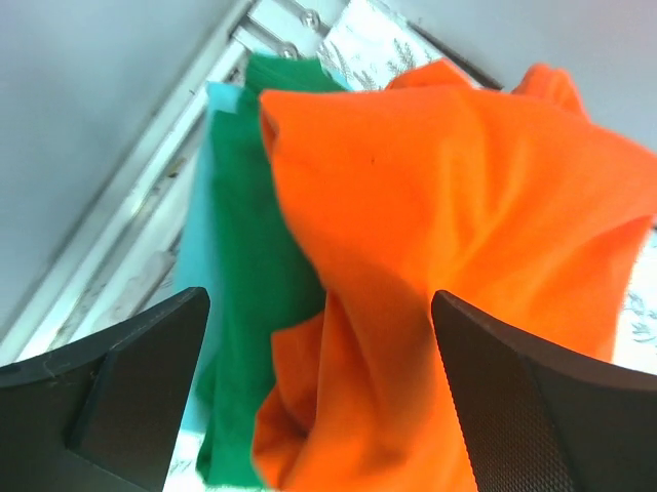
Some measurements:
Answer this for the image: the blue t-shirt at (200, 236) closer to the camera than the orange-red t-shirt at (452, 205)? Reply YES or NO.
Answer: NO.
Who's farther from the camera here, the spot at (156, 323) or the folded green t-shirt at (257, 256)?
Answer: The folded green t-shirt at (257, 256).
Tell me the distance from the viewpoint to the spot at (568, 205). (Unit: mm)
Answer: About 163mm.
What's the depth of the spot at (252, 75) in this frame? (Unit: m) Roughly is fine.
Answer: About 0.21m.
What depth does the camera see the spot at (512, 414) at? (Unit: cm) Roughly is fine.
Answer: About 9cm.
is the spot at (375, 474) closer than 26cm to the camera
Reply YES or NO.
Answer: YES.
